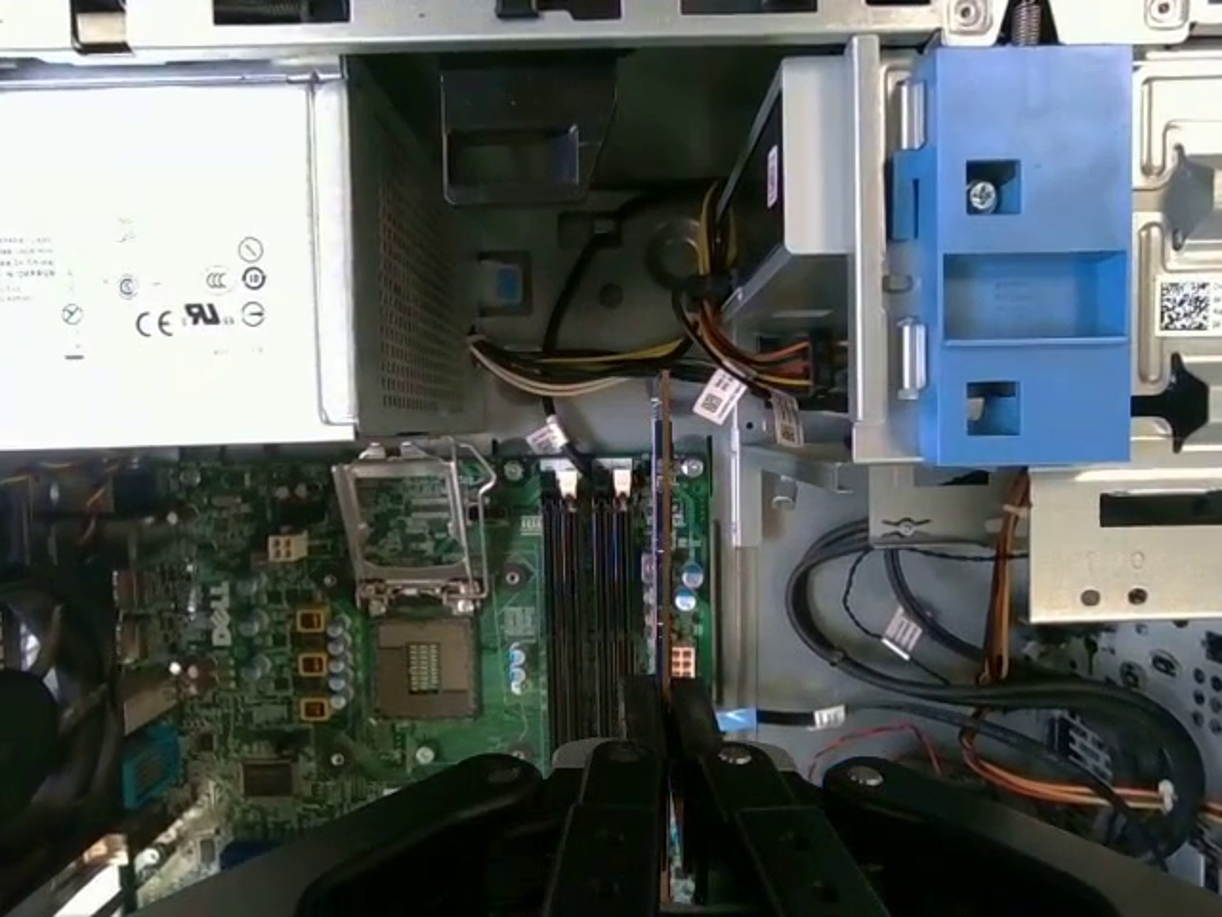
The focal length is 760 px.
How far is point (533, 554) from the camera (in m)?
0.30
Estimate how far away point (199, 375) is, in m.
0.16
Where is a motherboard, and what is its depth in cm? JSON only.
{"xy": [333, 682], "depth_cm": 30.1}
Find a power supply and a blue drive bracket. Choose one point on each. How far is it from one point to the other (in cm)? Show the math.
Power supply: at (226, 249), depth ≈ 16.0 cm
Blue drive bracket: at (1012, 201), depth ≈ 14.8 cm
Difference in the image plane ≈ 16.2 cm
Depth difference = 16.0 - 14.8 = 1.2 cm
Total distance = sqrt(difference in the image plane^2 + depth difference^2) = sqrt(16.2^2 + 1.2^2) = 16.2 cm
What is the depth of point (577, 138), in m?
0.16
